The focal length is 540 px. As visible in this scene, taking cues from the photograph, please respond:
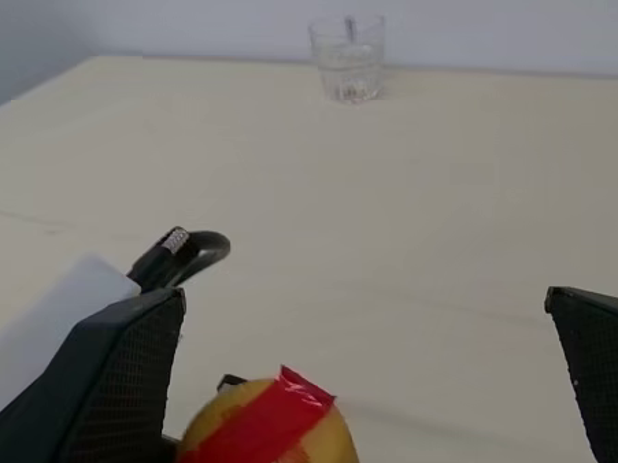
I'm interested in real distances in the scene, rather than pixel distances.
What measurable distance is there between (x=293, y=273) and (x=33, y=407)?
1.076ft

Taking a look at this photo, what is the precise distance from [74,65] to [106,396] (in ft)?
3.036

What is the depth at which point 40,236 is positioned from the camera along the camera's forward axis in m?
0.473

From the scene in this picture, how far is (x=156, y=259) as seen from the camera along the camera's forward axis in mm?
132

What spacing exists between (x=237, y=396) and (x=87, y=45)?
2.907ft

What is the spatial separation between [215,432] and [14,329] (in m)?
0.055

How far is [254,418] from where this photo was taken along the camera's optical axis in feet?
0.295

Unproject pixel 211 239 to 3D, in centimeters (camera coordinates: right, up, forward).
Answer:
(-2.8, -0.2, 15.2)

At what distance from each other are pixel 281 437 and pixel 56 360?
0.121 feet

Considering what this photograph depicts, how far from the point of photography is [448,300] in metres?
0.351

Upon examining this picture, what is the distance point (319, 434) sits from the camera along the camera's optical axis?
0.086 metres

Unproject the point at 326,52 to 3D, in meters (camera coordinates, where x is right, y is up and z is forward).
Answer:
(0.019, 0.191, 0.583)

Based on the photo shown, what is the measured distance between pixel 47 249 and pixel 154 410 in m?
0.420

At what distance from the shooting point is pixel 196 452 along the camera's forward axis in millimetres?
87

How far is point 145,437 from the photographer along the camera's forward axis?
0.079 meters

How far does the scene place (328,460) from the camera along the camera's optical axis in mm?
82

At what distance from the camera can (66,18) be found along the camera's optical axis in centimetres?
83.8

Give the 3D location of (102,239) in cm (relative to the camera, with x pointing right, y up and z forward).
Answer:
(-17.6, -0.7, 45.6)
